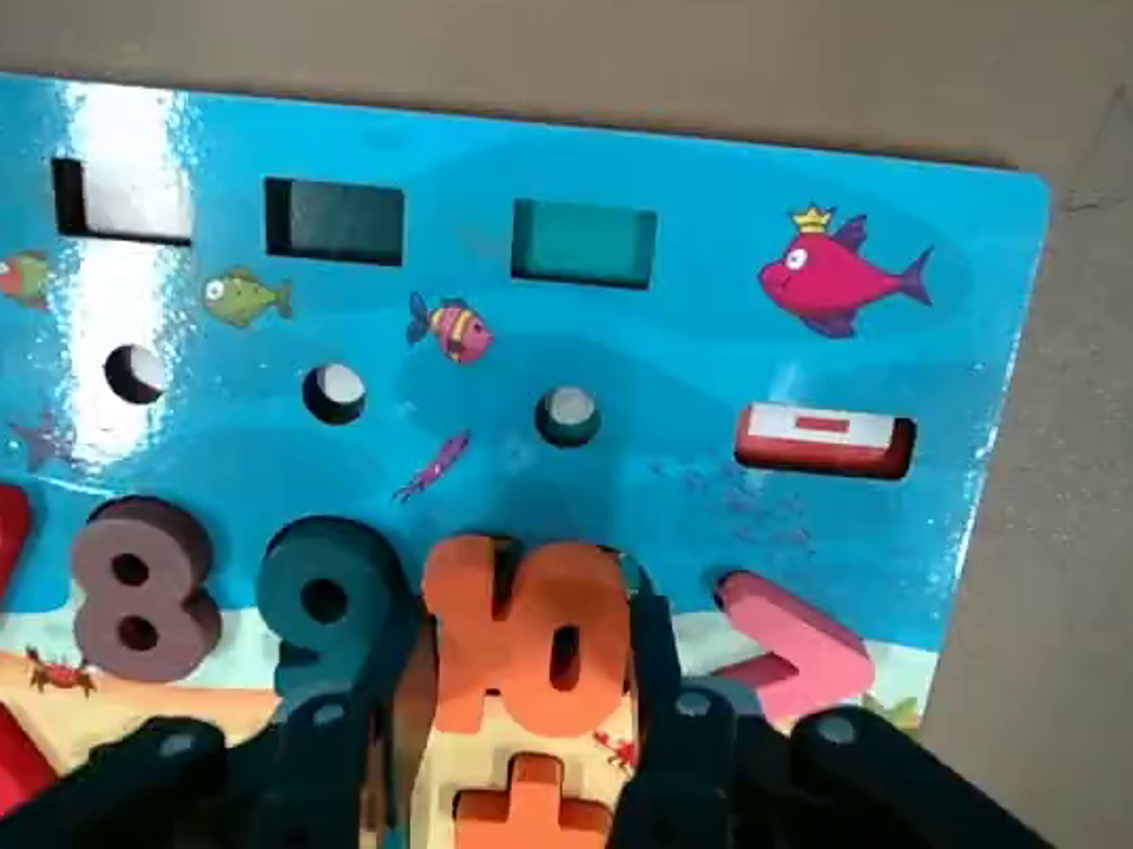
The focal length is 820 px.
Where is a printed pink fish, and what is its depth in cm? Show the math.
Location: (459, 330)
Edge pixels: (411, 324), (490, 335)
Apparent size = sqrt((490 - 411)^2 + (335 - 324)^2) = 80 px
Real size: about 1.6 cm
Depth = focal length * real size / apparent size = 820 * 1.6 / 80 = 16.4 cm
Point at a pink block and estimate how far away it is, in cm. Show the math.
Location: (816, 664)
Edge pixels: (759, 694), (812, 609)
Apparent size = sqrt((812 - 759)^2 + (694 - 609)^2) = 100 px
Real size: about 2.2 cm
Depth = focal length * real size / apparent size = 820 * 2.2 / 100 = 18.0 cm
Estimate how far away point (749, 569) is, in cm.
17.5
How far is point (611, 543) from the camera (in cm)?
17.5
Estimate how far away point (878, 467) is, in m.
0.17
